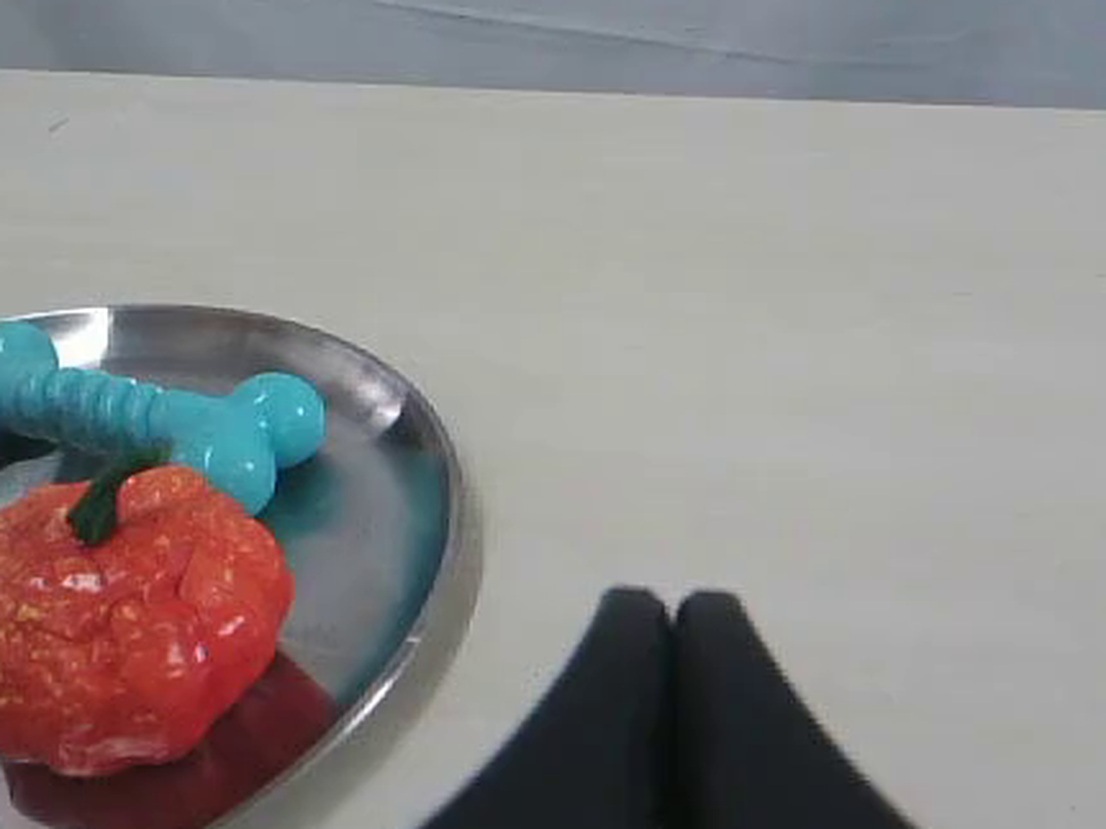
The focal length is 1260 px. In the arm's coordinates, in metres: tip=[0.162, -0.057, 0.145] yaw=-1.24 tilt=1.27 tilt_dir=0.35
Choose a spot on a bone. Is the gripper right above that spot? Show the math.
Bone: pixel (111, 417)
Spot straight below the gripper: below the picture
Error right in the picture ≈ -0.174 m
Error up in the picture ≈ 0.234 m
Picture right, in the arm's axes = (cos(yaw), sin(yaw)) = (cos(-1.24), sin(-1.24)) = (0.325, -0.946)
Picture up, in the arm's axes = (-sin(yaw), cos(yaw)) = (0.946, 0.325)
Move = error right × picture right + error up × picture up = -0.174 × (0.325, -0.946) + 0.234 × (0.946, 0.325) = (0.165, 0.241) m
Target = tip + move = (0.162, -0.057) + (0.165, 0.241) = (0.327, 0.184) m
Distance to move = √(0.165² + 0.241²) = 0.292 m
Lined up (within 0.02 m)? 0.292 ≥ 0.02, so no
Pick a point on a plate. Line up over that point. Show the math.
Plate: pixel (401, 535)
Spot straight below the gripper: below the picture
Error right in the picture ≈ -0.081 m
Error up in the picture ≈ 0.199 m
Picture right, in the arm's axes = (cos(yaw), sin(yaw)) = (cos(-1.24), sin(-1.24)) = (0.325, -0.946)
Picture up, in the arm's axes = (-sin(yaw), cos(yaw)) = (0.946, 0.325)
Move = error right × picture right + error up × picture up = -0.081 × (0.325, -0.946) + 0.199 × (0.946, 0.325) = (0.162, 0.141) m
Target = tip + move = (0.162, -0.057) + (0.162, 0.141) = (0.324, 0.084) m
Distance to move = √(0.162² + 0.141²) = 0.215 m
Lined up before moving (within 0.02 m)? 0.215 ≥ 0.02, so no
